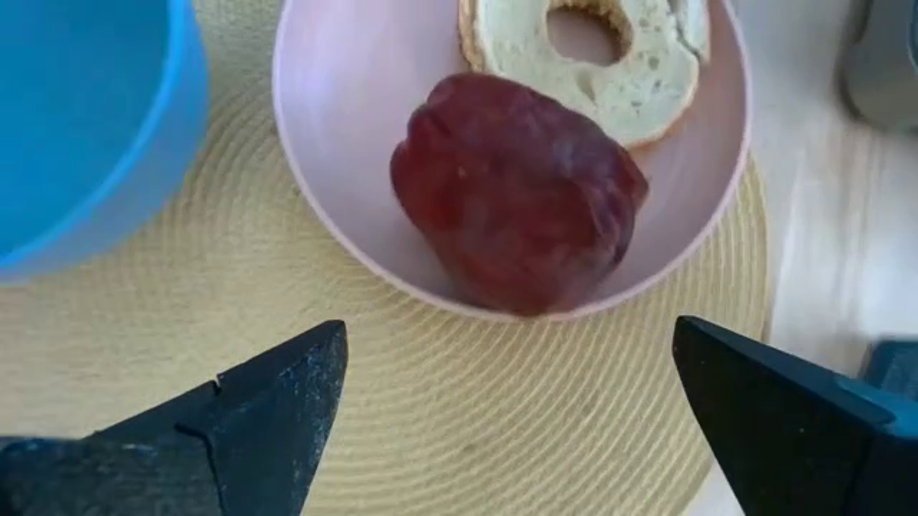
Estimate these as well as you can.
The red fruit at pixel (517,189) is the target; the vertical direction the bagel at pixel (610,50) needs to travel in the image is down.
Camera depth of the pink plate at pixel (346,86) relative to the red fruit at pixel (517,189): farther.
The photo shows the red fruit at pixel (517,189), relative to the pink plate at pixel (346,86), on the right.
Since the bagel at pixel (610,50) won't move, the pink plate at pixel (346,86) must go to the right in the image to meet it.
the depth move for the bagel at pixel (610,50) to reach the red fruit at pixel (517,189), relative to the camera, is closer
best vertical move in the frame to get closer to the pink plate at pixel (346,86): up
